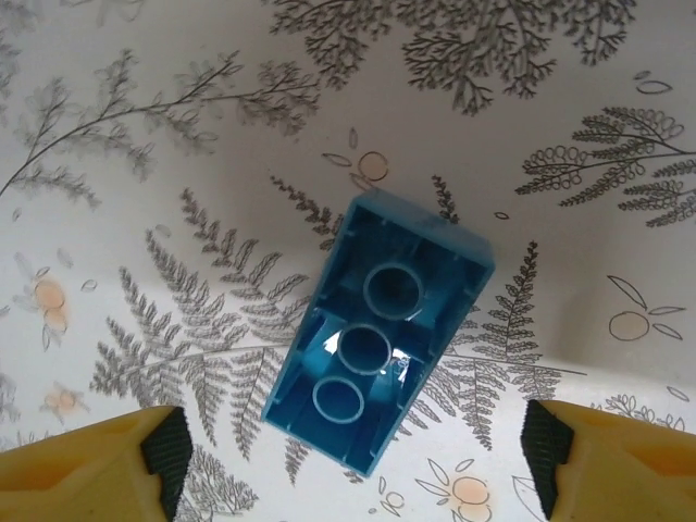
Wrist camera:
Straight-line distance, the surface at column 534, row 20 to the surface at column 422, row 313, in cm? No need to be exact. 7
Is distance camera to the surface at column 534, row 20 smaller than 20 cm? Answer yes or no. yes
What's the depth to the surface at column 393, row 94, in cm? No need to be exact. 10
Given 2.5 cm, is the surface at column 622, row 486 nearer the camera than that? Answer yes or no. no
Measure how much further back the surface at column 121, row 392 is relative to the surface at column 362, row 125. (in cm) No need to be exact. 5
